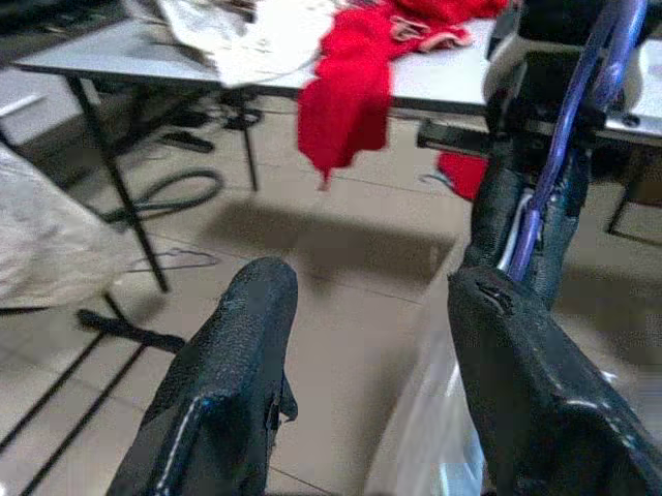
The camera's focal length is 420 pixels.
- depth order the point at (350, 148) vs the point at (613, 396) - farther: The point at (350, 148).
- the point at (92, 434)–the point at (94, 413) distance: 2.1 in.
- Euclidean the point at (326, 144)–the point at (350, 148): 1.5 in.
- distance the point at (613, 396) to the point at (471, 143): 6.3 in.
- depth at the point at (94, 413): 39.2 in.
